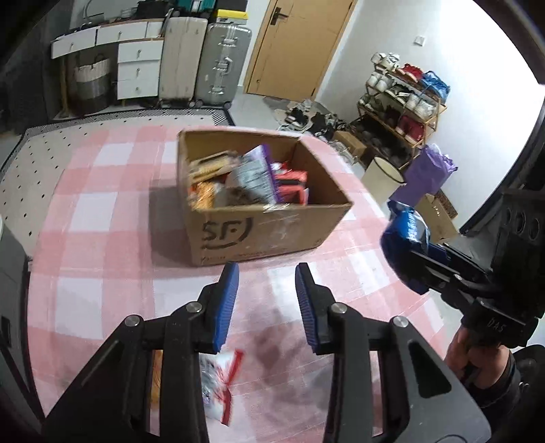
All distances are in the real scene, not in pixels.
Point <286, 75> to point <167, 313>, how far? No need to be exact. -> They're about 327 centimeters apart.
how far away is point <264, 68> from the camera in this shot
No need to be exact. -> About 244 centimeters.
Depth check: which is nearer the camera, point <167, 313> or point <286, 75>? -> Point <167, 313> is nearer.
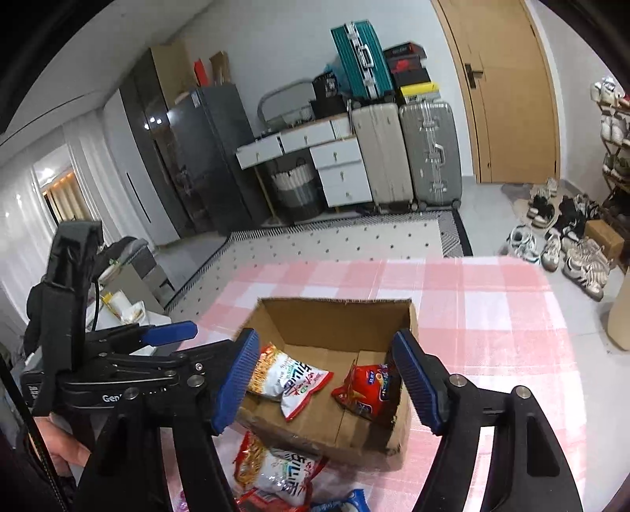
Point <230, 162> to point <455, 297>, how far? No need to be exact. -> They're about 241 centimeters apart.
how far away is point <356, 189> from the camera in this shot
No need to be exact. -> About 209 centimeters.
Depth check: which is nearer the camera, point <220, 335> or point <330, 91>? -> Point <220, 335> is nearer.
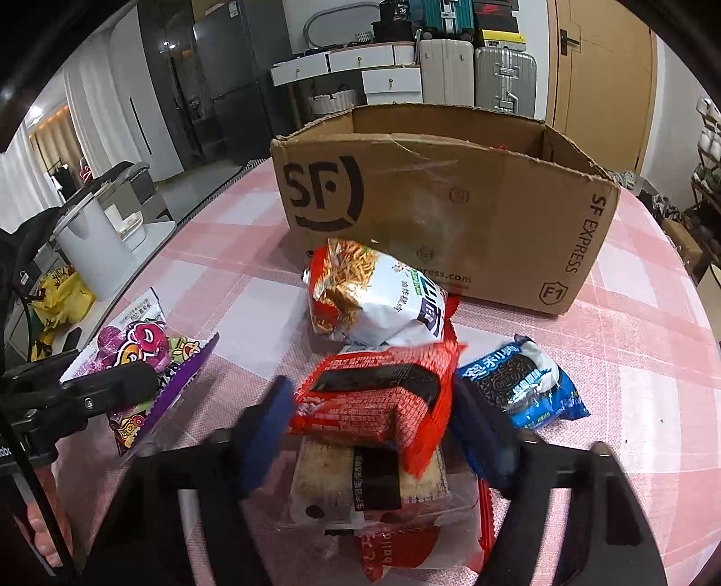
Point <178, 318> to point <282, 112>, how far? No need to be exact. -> They're about 252 centimeters apart.
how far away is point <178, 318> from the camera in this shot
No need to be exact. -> About 22 centimeters.
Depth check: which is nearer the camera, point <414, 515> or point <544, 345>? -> Point <414, 515> is nearer.
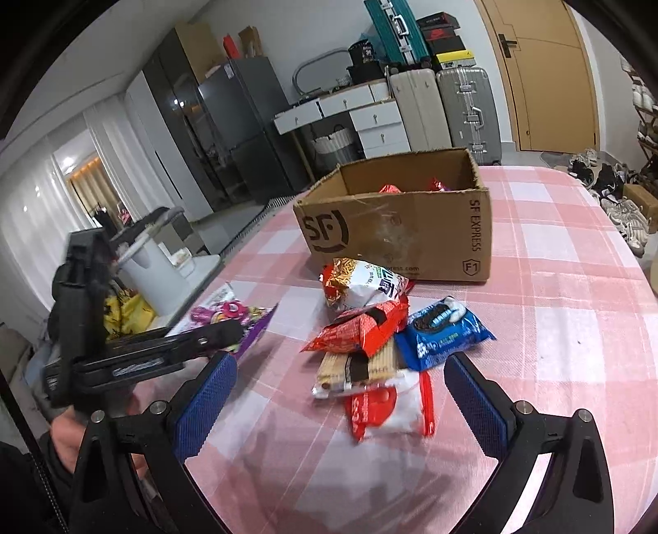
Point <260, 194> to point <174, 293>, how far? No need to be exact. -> They're about 234 centimeters apart.
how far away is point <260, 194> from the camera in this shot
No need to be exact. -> About 277 centimeters.
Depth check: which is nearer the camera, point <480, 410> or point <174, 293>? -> Point <480, 410> is nearer.
